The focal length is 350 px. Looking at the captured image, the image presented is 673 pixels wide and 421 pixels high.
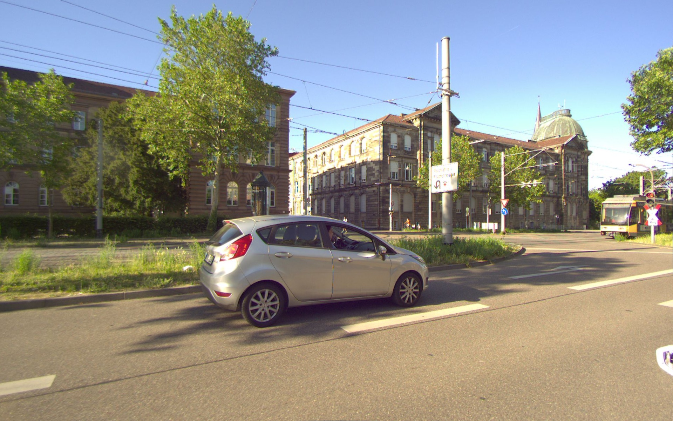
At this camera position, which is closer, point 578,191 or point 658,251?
point 658,251

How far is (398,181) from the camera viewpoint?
51.9 metres

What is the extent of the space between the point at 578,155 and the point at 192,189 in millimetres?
83091

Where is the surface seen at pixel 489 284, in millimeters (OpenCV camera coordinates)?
(3314, 1510, 7625)

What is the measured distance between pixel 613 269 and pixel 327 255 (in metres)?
9.58

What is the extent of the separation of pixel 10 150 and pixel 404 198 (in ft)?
145

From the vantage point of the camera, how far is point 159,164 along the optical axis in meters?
33.7

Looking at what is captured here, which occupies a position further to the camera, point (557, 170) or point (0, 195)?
point (557, 170)

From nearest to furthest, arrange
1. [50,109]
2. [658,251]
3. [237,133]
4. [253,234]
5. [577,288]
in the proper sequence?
[253,234], [577,288], [658,251], [50,109], [237,133]

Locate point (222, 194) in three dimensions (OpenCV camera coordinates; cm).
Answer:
(-1297, -200, 3830)

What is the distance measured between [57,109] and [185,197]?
15.7 meters

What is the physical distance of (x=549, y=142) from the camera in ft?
242

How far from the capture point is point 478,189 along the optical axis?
2406 inches

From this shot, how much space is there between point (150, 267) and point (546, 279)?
9.20 m

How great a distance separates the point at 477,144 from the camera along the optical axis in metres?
61.3

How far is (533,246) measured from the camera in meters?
16.4

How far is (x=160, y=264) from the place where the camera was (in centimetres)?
820

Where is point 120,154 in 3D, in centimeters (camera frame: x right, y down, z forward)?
(-2121, -541, 3346)

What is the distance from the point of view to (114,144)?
3465cm

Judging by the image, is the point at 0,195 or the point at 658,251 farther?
the point at 0,195

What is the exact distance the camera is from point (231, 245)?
4.40 m

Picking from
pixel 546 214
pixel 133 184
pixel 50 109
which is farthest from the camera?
pixel 546 214

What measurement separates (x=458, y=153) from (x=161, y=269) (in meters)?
45.6
